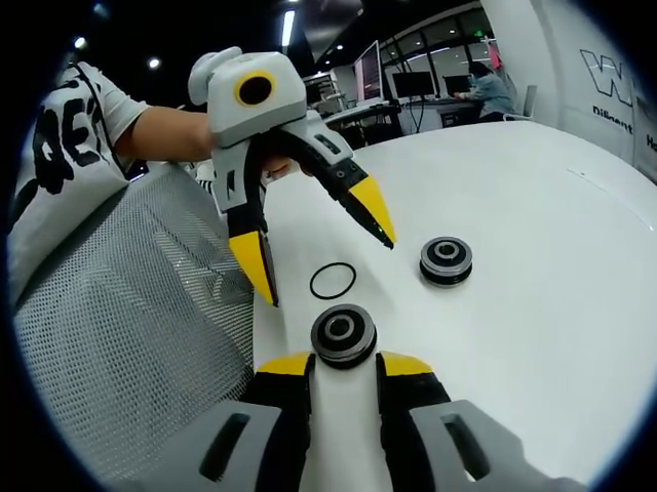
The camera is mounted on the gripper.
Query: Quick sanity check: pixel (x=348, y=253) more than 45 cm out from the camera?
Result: no
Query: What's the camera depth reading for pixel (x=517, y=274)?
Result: Depth: 13.1 cm.
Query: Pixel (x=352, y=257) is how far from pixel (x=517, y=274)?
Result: Somewhere around 15.5 cm.
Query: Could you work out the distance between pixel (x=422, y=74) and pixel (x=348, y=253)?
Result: ~269.3 cm
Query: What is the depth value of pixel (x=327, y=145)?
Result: That's 15.0 cm.
